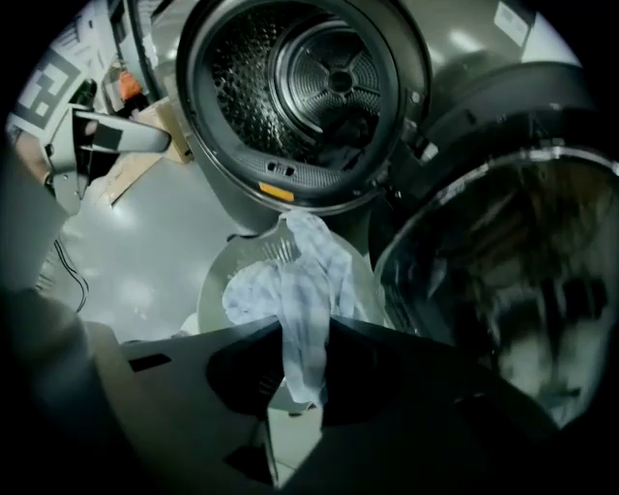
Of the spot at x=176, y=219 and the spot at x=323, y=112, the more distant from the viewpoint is the spot at x=176, y=219.
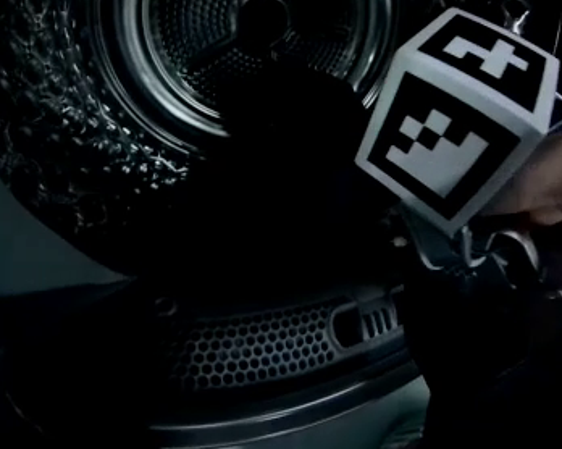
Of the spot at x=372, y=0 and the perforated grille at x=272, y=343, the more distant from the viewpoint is the spot at x=372, y=0.
